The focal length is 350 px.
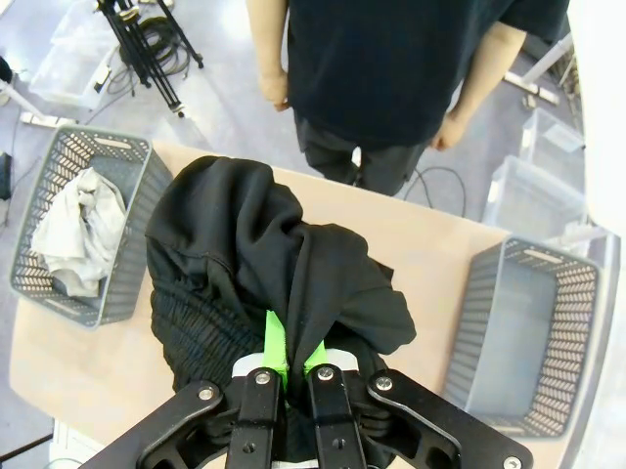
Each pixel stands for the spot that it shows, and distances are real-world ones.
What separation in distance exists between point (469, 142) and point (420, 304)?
130.8 cm

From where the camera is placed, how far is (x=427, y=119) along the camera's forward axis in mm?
617

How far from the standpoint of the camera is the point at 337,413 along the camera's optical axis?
0.086 meters

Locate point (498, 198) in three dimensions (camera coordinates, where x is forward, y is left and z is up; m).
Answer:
(1.380, -0.802, 0.190)

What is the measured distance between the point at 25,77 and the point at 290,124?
1928 mm

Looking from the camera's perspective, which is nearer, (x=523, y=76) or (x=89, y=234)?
(x=89, y=234)

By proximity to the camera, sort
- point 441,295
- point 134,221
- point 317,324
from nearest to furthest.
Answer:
point 317,324 → point 134,221 → point 441,295

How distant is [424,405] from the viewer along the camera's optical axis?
0.088 metres

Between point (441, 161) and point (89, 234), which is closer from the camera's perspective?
point (89, 234)

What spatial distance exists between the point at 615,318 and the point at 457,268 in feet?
5.412

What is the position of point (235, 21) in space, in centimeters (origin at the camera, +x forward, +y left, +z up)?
(166.8, 42.1, 122.5)

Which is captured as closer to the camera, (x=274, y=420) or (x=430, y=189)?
(x=274, y=420)

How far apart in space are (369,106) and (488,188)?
3.922 feet

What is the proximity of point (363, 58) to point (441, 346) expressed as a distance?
1.597 feet

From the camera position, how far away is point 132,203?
468 millimetres

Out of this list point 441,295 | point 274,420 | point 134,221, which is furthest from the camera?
point 441,295

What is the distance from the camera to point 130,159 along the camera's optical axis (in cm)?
59.0

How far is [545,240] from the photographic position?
1.454 meters

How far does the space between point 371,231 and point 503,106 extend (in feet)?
5.104

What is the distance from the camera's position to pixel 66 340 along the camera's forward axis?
55.1cm

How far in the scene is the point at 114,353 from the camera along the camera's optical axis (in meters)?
0.550

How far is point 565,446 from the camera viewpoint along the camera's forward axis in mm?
525

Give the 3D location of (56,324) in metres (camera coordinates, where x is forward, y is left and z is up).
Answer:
(0.555, 0.497, -0.160)
